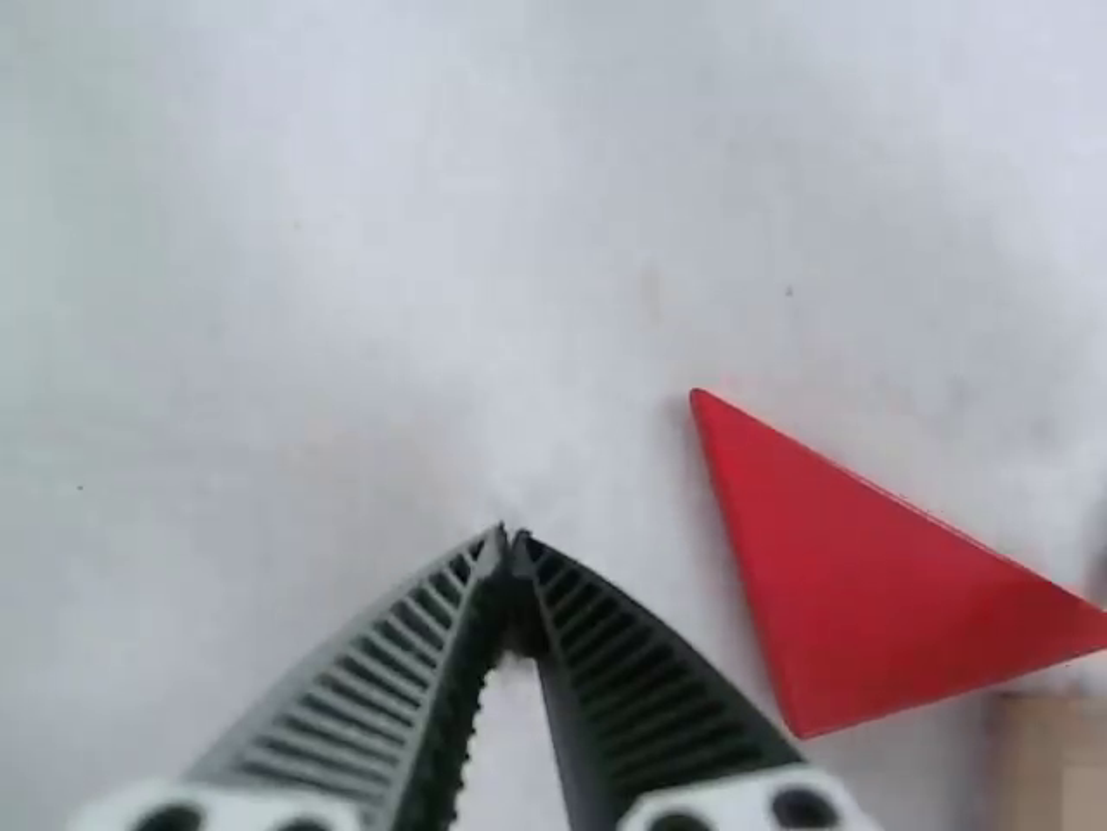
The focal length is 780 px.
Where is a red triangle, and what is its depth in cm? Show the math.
Pixel: (886, 613)
Opposite edges: (787, 721), (907, 504)
Span in the image = sqrt((907 - 787)**2 + (721 - 504)**2) = 248 px
Physical span ~ 4.5 cm
Distance = focal length * physical span / span in the image = 780 * 4.5 / 248 = 14.2 cm
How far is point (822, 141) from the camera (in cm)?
15.6
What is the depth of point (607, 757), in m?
0.09
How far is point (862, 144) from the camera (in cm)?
15.6
